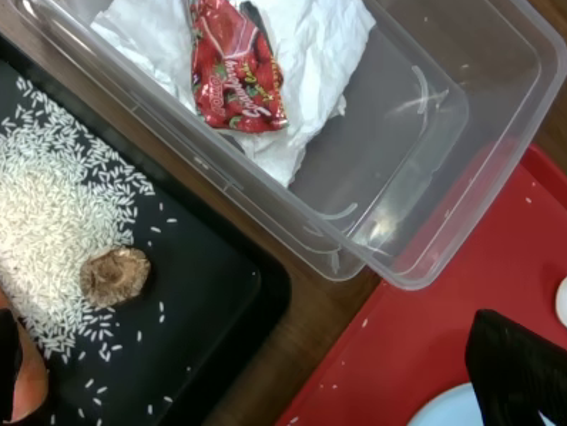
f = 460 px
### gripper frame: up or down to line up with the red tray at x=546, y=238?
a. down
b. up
a. down

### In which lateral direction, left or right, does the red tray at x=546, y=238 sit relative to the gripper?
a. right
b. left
a. right

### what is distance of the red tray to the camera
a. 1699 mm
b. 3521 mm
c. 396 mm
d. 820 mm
c. 396 mm

